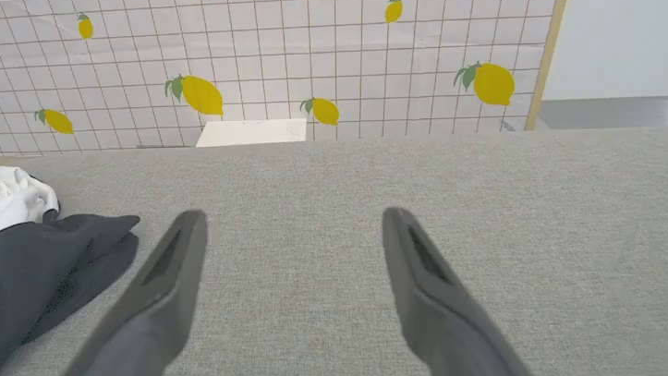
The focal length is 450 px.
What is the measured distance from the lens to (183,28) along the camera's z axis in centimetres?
86.8

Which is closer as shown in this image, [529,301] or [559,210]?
[529,301]

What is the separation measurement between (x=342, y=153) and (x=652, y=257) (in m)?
0.242

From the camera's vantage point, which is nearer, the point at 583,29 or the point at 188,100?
the point at 188,100

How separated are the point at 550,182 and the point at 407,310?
33.0cm

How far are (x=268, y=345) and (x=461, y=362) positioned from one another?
195 millimetres

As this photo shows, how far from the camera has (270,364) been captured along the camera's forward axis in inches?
9.56

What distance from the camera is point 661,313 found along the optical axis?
0.269m

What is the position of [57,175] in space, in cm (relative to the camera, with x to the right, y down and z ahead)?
(-27.5, -1.3, 42.1)

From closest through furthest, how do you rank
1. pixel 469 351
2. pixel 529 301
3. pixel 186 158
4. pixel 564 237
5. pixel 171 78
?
pixel 469 351, pixel 529 301, pixel 564 237, pixel 186 158, pixel 171 78

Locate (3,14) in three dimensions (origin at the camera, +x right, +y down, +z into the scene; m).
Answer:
(-0.659, -0.351, 0.826)

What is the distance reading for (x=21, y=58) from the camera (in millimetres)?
881

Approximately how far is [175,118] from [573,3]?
925 mm

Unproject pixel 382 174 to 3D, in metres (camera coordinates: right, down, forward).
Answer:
(0.041, -0.013, 0.400)

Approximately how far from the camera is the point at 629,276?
291 millimetres

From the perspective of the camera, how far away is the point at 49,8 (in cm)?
82.8

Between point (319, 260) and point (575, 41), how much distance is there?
3.537 feet

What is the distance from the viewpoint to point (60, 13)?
2.734 feet

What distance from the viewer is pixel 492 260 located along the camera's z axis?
304 millimetres

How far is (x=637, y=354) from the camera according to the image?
24.8 cm

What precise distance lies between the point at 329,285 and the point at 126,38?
803mm

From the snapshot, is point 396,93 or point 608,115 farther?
point 608,115

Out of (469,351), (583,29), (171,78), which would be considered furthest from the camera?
(583,29)
